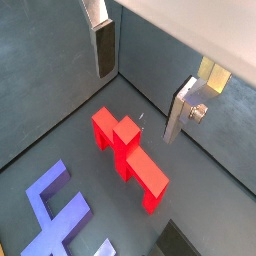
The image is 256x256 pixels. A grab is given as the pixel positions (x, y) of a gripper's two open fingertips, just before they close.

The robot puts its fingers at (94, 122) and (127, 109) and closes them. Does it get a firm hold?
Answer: No

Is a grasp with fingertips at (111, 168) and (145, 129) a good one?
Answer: Yes

